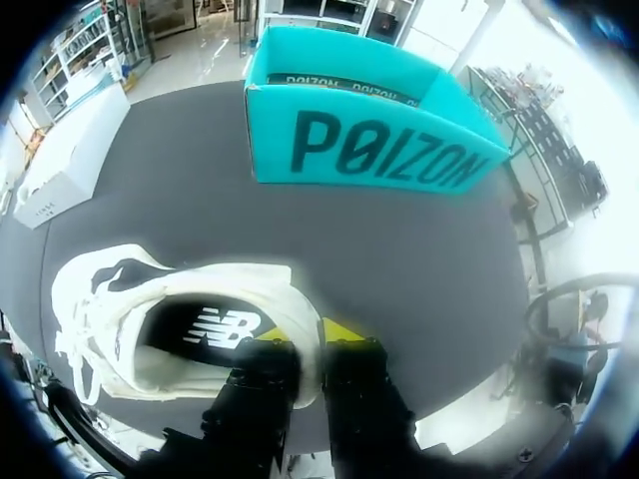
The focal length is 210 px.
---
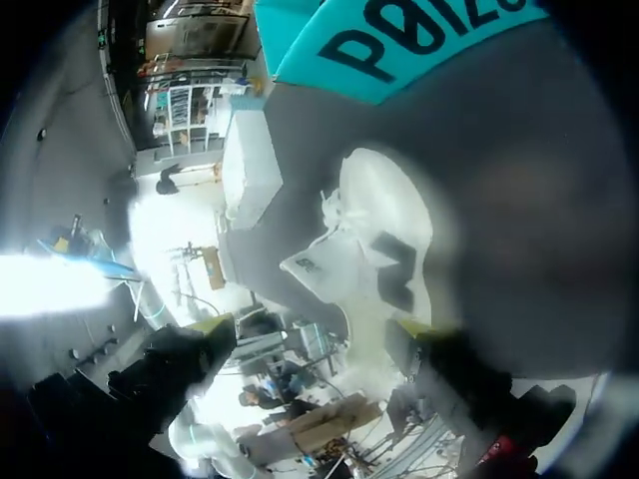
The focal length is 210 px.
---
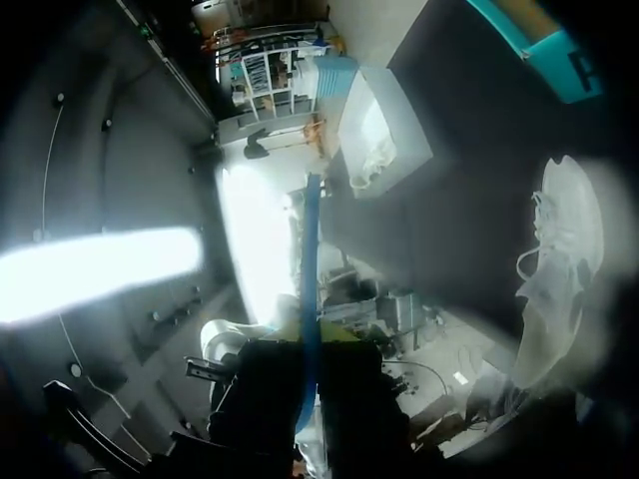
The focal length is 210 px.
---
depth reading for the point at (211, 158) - 448.1 centimetres.
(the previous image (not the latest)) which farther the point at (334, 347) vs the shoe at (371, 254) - The point at (334, 347).
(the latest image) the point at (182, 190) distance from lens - 357.4 centimetres.
